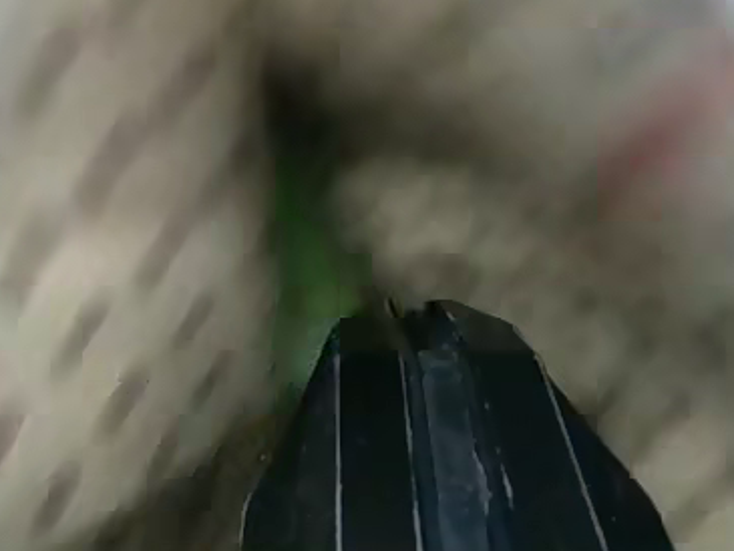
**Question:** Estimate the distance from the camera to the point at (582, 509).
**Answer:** about 0.062m

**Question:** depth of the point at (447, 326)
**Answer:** about 0.078m

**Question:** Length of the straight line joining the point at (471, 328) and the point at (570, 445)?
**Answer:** about 0.015m

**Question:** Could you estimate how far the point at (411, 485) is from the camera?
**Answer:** about 0.062m

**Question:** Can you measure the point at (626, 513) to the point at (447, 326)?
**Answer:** about 0.024m

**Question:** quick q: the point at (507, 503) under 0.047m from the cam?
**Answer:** no

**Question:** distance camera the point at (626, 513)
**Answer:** about 0.063m

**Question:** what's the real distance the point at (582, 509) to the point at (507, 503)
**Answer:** about 0.006m

